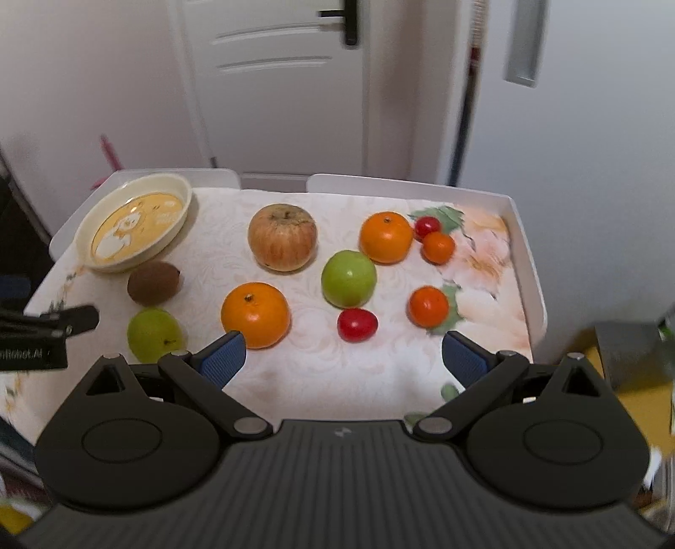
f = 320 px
So which one is bigger in real life, the large russet apple at <282, 231> or the red tomato at <357, 324>?
large russet apple

Could you work out how the larger green apple at <350, 275> must move to reach the red tomato at <357, 324>, in terms of the camera's left/right, up/down and forward/back? Report lengths in centimeters. Count right and up and forward as positive.
[0.6, -4.3, -1.5]

quick one: in the image, would the red tomato at <357, 324> go down or up to get to the large russet apple at <282, 231>?
up

